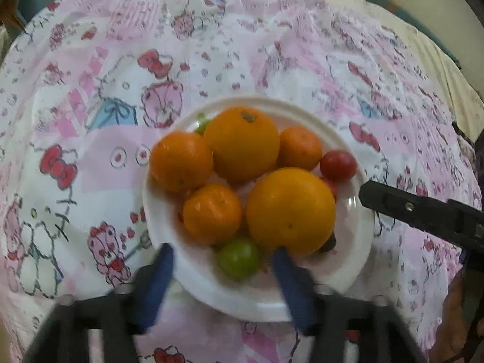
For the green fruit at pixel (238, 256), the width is 1.3 inches.
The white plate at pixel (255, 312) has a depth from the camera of 4.6 inches.
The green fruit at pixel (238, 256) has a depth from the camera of 5.2 inches.
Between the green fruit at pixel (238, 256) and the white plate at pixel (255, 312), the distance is 1.6 inches.
